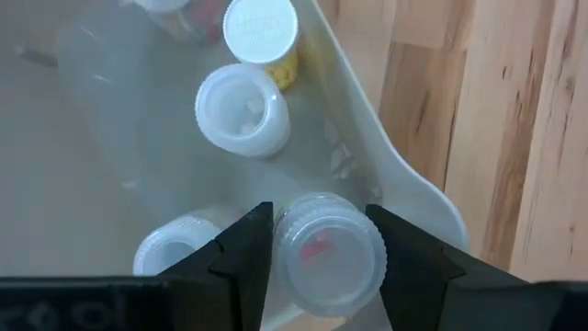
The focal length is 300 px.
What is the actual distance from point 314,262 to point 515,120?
0.523ft

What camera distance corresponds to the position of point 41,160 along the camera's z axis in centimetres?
17.0

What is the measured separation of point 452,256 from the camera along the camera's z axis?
0.222ft

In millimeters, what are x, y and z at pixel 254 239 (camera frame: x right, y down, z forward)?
(-11, 19, 77)

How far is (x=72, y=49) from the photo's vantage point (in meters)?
0.17

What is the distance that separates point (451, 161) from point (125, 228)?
0.19 m

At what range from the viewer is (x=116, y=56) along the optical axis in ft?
0.56

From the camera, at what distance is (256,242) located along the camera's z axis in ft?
0.26

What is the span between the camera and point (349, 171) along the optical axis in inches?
6.67

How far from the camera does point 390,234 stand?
0.08 meters

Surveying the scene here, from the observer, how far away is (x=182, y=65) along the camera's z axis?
17.1 centimetres

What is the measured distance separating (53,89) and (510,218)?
27.5 centimetres

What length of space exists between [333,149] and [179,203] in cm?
9.2

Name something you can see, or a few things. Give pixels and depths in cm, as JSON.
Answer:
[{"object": "pill bottle", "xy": [328, 257], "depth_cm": 8.5}, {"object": "cap", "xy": [287, 248], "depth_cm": 8.5}]

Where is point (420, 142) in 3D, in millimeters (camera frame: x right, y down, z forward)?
(72, -15, 171)

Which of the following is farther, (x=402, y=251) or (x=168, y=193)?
(x=168, y=193)

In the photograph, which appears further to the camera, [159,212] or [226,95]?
[159,212]

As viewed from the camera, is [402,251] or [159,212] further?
[159,212]
